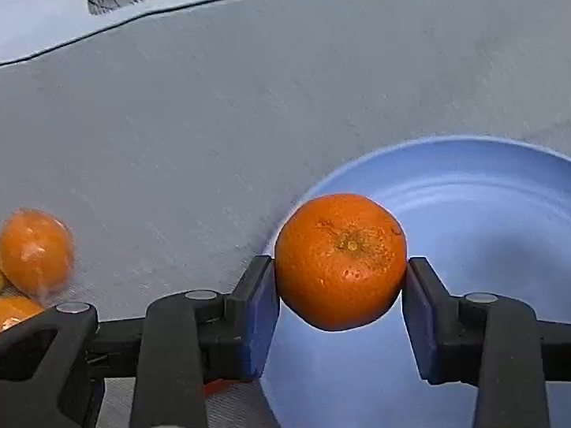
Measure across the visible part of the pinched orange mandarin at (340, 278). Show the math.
True size ~ 3.6 cm
Endpoints: (340, 194), (340, 330)
Size in the image = 330 - 194 = 136 px
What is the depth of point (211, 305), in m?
0.105
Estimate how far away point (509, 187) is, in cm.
29.2
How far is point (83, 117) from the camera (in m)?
0.334
